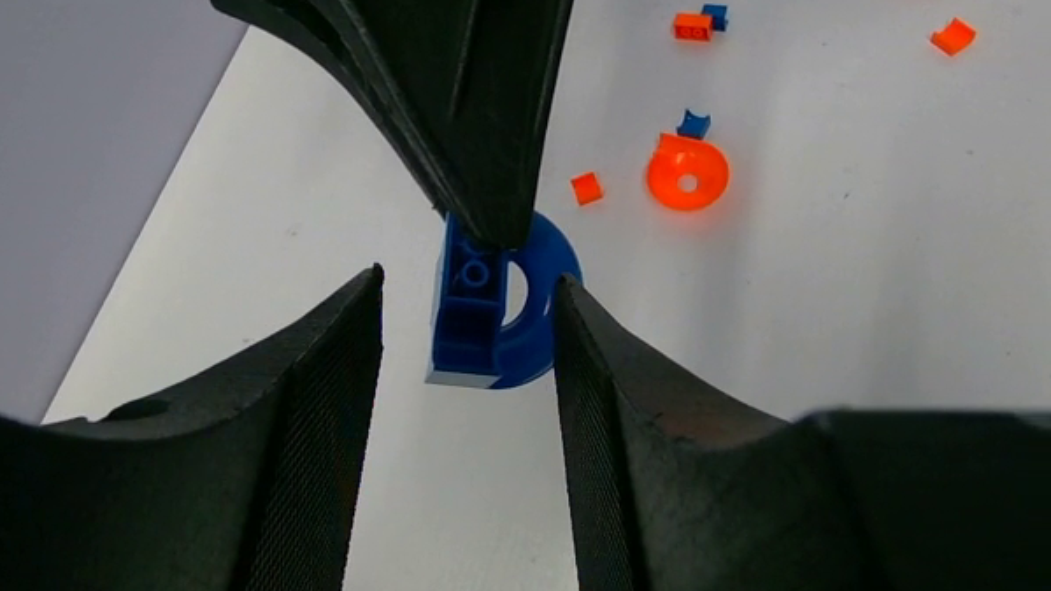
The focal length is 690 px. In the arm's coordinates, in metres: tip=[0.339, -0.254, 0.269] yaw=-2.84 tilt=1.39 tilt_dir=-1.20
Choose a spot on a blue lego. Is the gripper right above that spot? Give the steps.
Blue lego: at (499, 302)
Spot straight below the gripper: (491, 310)
Gap right in the picture ≈ 0.003 m
Gap up in the picture ≈ 0.001 m
Picture right, in the arm's axes = (cos(yaw), sin(yaw)) = (cos(-2.84), sin(-2.84)) = (-0.955, -0.297)
Picture up, in the arm's axes = (-sin(yaw), cos(yaw)) = (0.297, -0.955)
Move = gap right × picture right + gap up × picture up = 0.003 × (-0.955, -0.297) + 0.001 × (0.297, -0.955) = (-0.003, -0.002) m
Goal = tip + move = (0.339, -0.254) + (-0.003, -0.002) = (0.336, -0.256) m
Length of the move = √((-0.003)² + (-0.002)²) = 0.004 m
Lined up (within 0.02 m)? 0.004 < 0.02, so yes
